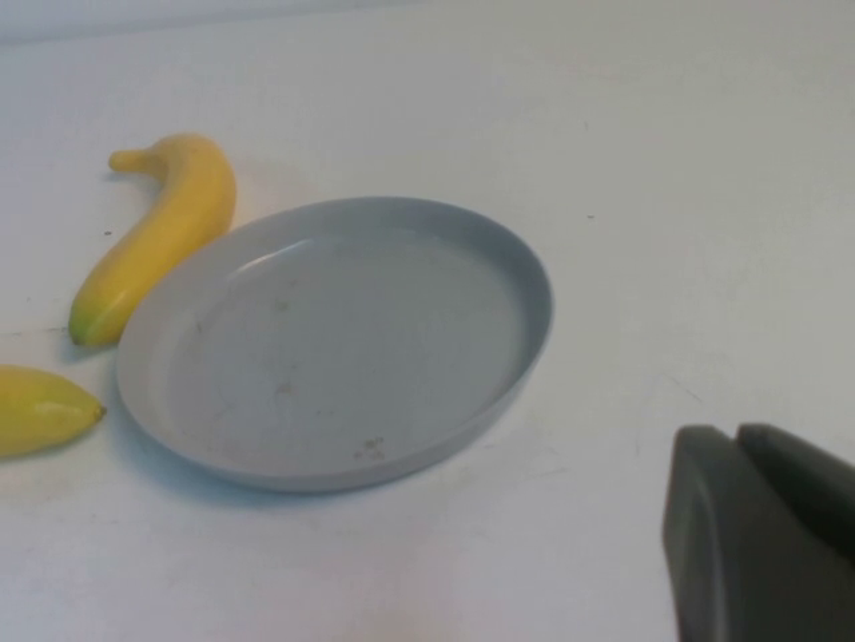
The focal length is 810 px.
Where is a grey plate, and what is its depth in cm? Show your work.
Position in the image: (339, 341)
Edge pixels: (121, 388), (550, 302)
Span in pixels = sqrt((550 - 121)^2 + (388 - 302)^2) = 438 px
Real span: about 18.7 cm
Distance from the camera = focal length * real span / span in pixels = 810 * 18.7 / 438 = 34.6 cm
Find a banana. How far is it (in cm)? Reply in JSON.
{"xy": [191, 213], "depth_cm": 42.3}
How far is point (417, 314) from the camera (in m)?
0.372
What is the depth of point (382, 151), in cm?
50.6
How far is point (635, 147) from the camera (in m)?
0.474
